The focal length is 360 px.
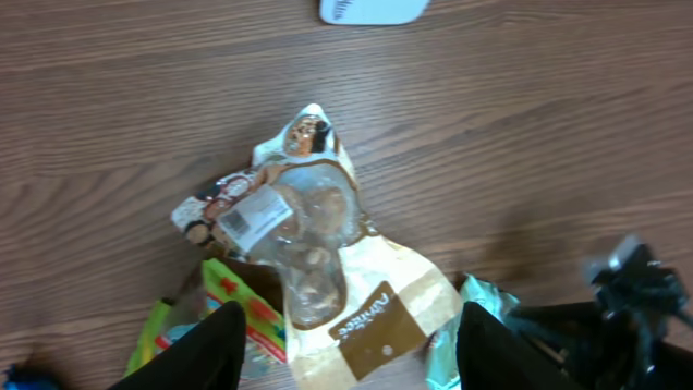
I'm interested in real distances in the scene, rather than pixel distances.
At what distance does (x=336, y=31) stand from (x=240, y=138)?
0.130 m

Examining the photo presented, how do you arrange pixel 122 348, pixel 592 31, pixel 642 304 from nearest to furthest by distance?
pixel 642 304 < pixel 122 348 < pixel 592 31

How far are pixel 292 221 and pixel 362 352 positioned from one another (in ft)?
0.420

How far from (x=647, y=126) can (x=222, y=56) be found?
438 mm

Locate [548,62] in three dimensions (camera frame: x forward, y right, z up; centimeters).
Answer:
(35.0, 20.2, 13.3)

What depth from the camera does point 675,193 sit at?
38.6 centimetres

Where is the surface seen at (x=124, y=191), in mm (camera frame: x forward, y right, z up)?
(306, -192, 3)

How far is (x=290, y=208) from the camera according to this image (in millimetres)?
275

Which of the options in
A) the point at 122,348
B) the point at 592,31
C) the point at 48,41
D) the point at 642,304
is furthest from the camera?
the point at 592,31

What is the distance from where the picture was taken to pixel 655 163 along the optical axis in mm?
379

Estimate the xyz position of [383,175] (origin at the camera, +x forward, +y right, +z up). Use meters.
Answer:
(0.337, 0.035, 0.018)

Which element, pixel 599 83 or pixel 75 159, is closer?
pixel 75 159

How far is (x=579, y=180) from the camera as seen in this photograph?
14.44 inches

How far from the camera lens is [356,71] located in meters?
0.324

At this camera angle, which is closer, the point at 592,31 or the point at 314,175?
the point at 314,175

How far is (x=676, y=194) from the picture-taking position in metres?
0.386

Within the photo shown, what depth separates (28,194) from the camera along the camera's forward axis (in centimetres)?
29.6

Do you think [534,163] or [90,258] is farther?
[534,163]

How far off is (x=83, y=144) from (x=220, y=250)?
15.1cm

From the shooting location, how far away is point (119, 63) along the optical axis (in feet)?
0.972

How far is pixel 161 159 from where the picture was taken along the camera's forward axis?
0.308 meters

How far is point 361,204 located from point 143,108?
0.675 feet

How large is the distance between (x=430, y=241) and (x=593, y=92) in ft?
0.753
